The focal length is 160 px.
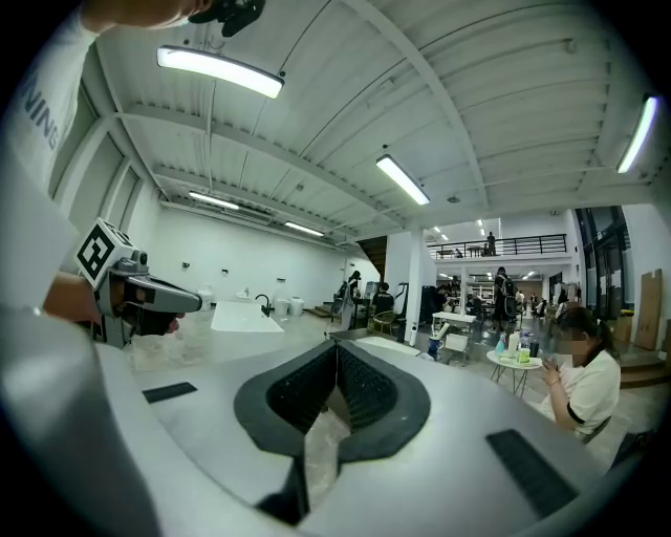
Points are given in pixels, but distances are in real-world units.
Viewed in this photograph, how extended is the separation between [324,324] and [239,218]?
3.831m

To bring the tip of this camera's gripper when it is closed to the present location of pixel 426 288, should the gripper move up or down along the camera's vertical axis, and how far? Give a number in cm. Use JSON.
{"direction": "down", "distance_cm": 58.9}

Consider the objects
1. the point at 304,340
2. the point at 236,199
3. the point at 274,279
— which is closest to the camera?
the point at 304,340

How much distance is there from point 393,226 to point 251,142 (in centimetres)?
352.4

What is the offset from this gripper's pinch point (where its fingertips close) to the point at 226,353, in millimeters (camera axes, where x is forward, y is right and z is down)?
(1160, -1091, 843)

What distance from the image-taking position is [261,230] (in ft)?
15.810

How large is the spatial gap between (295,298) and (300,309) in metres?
0.540

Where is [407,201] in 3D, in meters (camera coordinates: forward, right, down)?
(2.890, 1.384, -1.231)

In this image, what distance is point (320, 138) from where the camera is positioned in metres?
1.679

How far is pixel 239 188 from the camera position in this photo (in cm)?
294.7

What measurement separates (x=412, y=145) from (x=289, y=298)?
528.7 centimetres

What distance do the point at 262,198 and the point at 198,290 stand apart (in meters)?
3.124

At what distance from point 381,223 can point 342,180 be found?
199.1cm

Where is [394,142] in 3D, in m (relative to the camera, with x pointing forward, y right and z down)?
(1.577, 0.688, -1.466)

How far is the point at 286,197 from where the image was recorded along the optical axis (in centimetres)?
329.9

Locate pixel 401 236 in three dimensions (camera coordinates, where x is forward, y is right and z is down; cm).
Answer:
(411.4, 172.5, -74.4)

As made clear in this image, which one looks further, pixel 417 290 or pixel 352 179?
pixel 417 290

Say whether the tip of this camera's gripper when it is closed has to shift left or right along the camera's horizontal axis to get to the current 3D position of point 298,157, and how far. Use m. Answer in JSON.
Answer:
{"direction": "left", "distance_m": 0.562}

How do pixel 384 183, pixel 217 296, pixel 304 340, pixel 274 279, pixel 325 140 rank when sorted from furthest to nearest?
1. pixel 274 279
2. pixel 217 296
3. pixel 304 340
4. pixel 384 183
5. pixel 325 140

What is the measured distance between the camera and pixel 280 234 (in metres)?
5.163

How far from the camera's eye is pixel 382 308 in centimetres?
328.2

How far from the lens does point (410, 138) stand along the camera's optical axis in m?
1.474

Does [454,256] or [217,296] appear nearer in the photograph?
[217,296]

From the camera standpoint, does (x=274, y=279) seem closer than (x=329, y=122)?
No

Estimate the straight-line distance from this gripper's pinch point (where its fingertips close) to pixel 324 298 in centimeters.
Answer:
615.1

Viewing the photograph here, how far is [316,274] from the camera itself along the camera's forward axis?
5.927 m

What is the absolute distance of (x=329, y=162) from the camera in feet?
6.897
